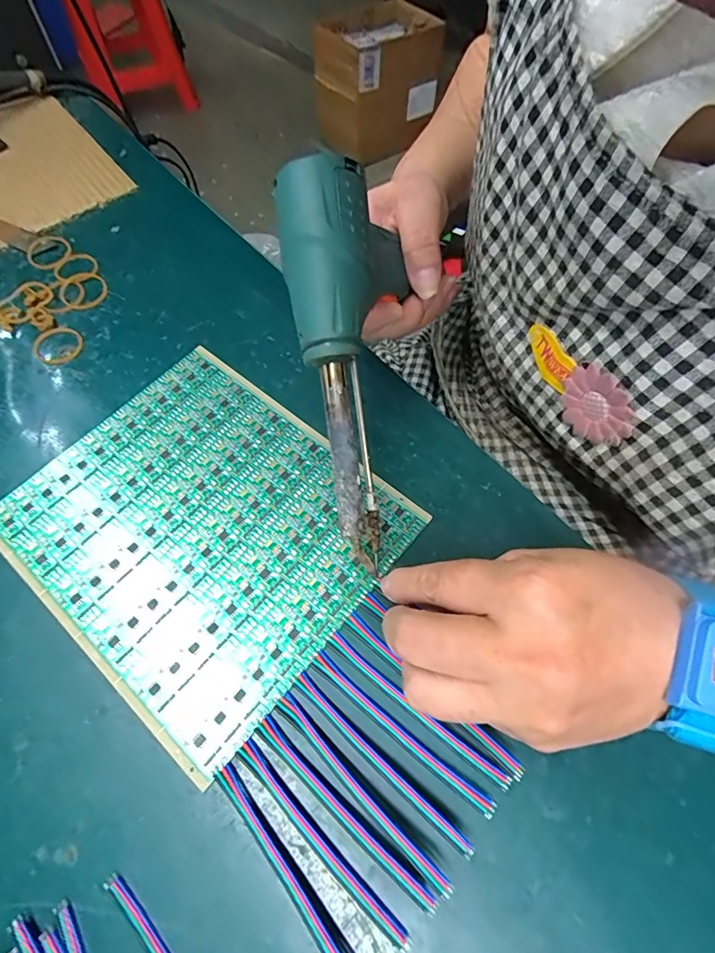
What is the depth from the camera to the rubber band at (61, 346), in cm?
32.2
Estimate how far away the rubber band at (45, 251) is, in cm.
36.0
